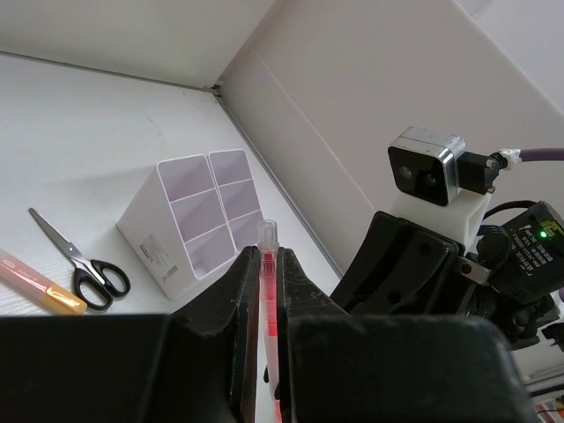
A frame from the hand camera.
Of the pair pixel (445, 270) and pixel (233, 136), the one farther out is pixel (233, 136).
distance from pixel (271, 164) to pixel (21, 45) is roughly 57.3 cm
The estimated depth of pixel (343, 38) from the camera is 78.4 cm.
distance from pixel (176, 233) to pixel (445, 270) is roughly 32.6 cm
Seen from the camera, pixel (181, 129) lies further off than pixel (21, 45) by about 18.0 cm.
The direct distance between pixel (343, 38) and pixel (181, 129) works out to 42.1 cm.
The distance between the lens and pixel (271, 164) is 95.0 cm.
